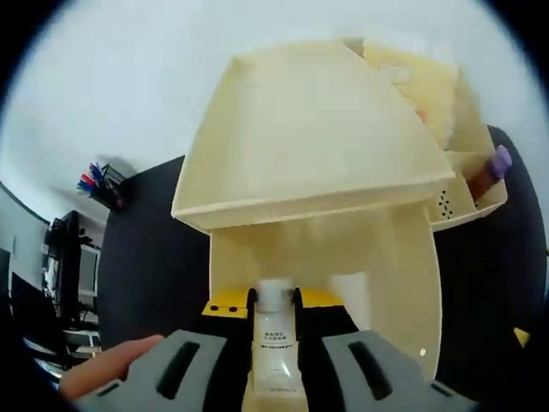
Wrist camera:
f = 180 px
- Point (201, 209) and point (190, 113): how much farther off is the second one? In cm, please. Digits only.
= 17.3
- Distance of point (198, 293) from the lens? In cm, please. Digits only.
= 20.9
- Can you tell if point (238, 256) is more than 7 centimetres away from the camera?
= yes
